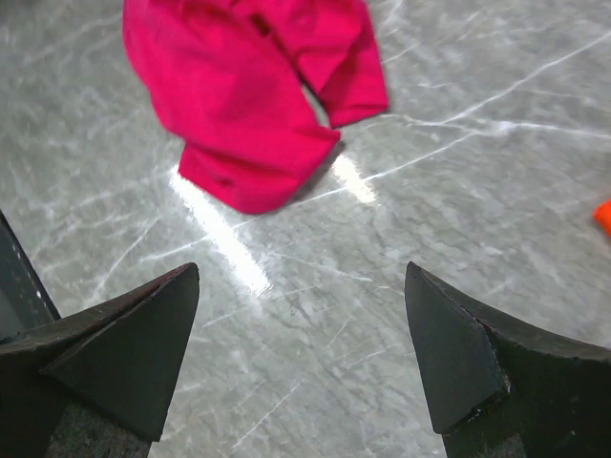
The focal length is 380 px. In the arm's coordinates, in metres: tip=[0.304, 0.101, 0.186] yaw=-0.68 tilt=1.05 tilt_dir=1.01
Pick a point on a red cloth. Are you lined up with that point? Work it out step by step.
Red cloth: at (220, 64)
Spot straight below the gripper: (352, 281)
Gap right in the picture ~ -0.101 m
Gap up in the picture ~ 0.179 m
Picture right, in the arm's axes = (cos(yaw), sin(yaw)) = (cos(-0.68), sin(-0.68)) = (0.778, -0.629)
Picture up, in the arm's axes = (-sin(yaw), cos(yaw)) = (0.629, 0.778)
Move = gap right * picture right + gap up * picture up = -0.101 * (0.778, -0.629) + 0.179 * (0.629, 0.778) = (0.034, 0.203) m
Target = tip + move = (0.304, 0.101) + (0.034, 0.203) = (0.338, 0.304) m
Distance to move = sqrt(0.034**2 + 0.203**2) = 0.206 m
Lined up (within 0.02 m)? 0.206 >= 0.02, so no
